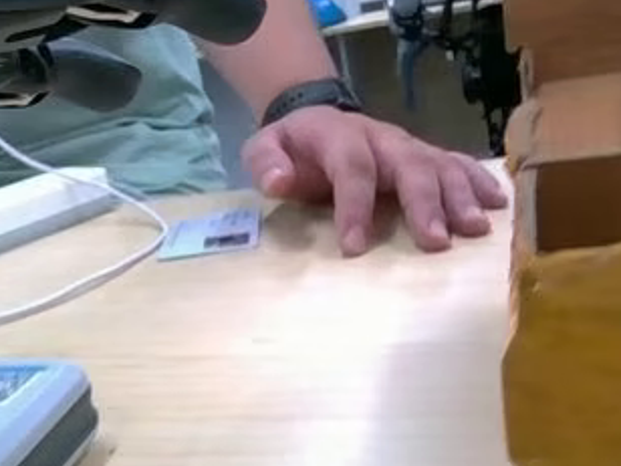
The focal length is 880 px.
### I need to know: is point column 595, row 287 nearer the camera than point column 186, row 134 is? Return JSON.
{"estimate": true}

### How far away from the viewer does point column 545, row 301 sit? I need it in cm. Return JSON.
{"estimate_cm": 16.5}

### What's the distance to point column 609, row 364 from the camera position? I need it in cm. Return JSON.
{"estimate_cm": 16.6}

